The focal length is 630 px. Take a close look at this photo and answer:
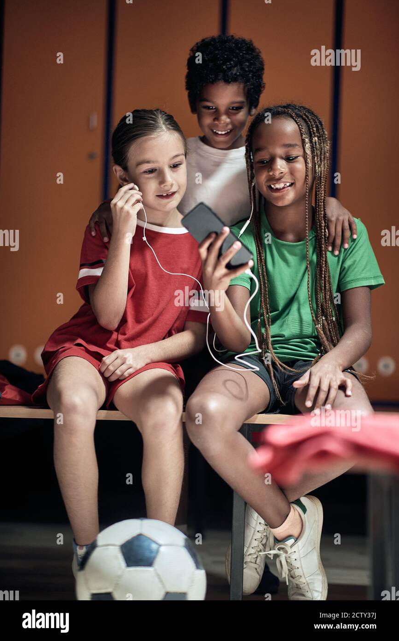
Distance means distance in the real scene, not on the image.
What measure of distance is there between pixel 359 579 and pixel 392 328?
3.45ft

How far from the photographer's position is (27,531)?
1.98 m

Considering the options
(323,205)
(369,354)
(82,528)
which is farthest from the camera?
(369,354)

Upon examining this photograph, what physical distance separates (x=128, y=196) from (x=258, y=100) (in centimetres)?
55

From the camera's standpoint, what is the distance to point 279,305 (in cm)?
142

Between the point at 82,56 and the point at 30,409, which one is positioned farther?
the point at 82,56

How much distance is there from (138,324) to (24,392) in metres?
0.30

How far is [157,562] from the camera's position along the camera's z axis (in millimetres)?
899

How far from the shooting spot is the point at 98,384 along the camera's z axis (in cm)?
125

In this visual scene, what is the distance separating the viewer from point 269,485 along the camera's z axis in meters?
1.16

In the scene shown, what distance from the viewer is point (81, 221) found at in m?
2.45

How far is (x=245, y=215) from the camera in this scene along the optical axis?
1.56m

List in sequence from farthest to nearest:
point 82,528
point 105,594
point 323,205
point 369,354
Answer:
point 369,354 > point 323,205 > point 82,528 > point 105,594

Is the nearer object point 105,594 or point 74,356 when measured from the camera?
point 105,594

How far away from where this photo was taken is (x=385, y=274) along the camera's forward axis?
236 centimetres

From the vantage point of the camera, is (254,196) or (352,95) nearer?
(254,196)

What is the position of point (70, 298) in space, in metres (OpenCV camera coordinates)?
(-0.50, -0.09, 2.45)

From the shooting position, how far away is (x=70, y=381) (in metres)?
1.20

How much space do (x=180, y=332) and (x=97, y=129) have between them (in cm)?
133

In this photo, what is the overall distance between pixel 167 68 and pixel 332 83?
0.63 m

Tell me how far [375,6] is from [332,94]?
1.19ft

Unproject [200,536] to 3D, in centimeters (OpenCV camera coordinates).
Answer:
(0, 66, 194)

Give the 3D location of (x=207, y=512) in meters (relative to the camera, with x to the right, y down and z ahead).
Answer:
(0.03, 0.67, 2.20)
